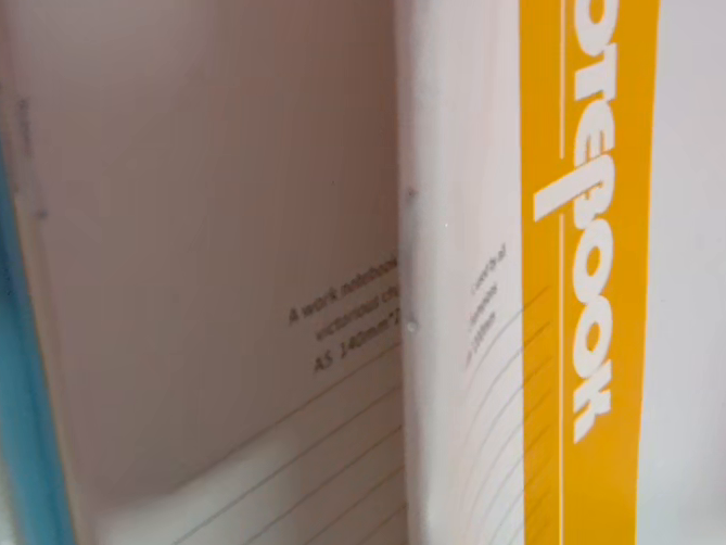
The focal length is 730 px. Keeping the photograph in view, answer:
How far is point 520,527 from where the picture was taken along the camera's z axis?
0.160 meters

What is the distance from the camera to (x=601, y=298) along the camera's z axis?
17.9cm

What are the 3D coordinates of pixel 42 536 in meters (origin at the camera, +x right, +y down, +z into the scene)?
(-0.053, 0.041, 0.133)

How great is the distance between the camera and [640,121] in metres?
0.179

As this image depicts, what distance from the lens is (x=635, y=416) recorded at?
0.210m

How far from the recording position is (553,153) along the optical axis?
0.145 metres

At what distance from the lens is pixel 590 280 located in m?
0.173

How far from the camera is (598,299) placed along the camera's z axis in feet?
0.584

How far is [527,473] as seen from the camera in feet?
0.527

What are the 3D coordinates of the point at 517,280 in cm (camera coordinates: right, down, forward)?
(3.0, 0.1, 13.8)

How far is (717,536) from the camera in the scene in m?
0.352
